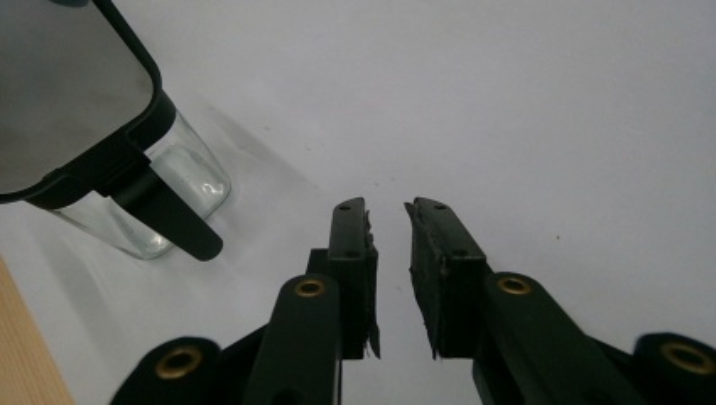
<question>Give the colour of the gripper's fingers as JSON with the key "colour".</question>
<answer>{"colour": "black"}</answer>
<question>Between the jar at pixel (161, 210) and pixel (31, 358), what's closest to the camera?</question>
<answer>The jar at pixel (161, 210)</answer>
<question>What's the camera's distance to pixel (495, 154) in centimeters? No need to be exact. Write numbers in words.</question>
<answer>Twenty-two centimetres</answer>
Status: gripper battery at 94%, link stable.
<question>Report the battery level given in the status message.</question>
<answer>94%</answer>
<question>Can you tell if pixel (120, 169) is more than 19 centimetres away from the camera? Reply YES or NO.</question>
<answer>NO</answer>
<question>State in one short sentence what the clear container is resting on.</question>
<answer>The clear container is resting on a white surface.</answer>
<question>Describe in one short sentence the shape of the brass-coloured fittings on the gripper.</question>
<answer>The brass-coloured fittings are round rings.</answer>
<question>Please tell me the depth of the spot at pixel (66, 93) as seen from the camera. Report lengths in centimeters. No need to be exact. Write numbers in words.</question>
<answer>Twelve centimetres</answer>
